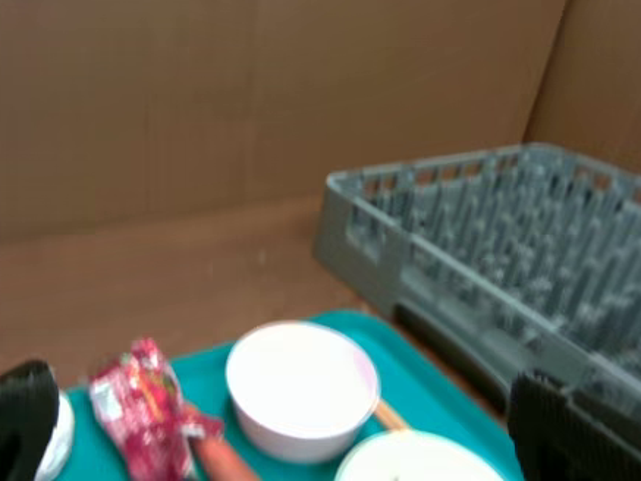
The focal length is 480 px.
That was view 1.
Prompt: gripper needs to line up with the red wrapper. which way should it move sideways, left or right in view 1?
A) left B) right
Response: A

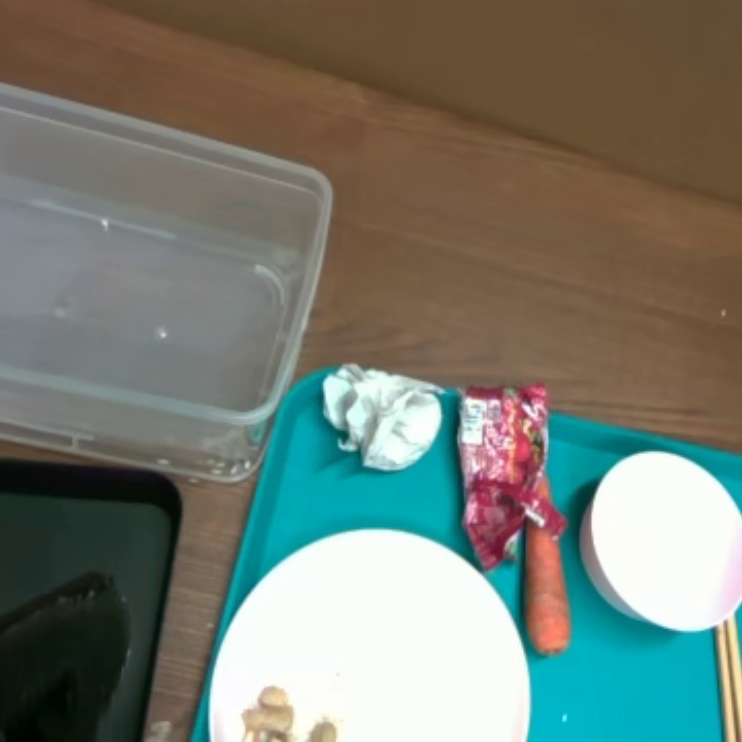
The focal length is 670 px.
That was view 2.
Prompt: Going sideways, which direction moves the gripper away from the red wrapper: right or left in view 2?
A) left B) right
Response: A

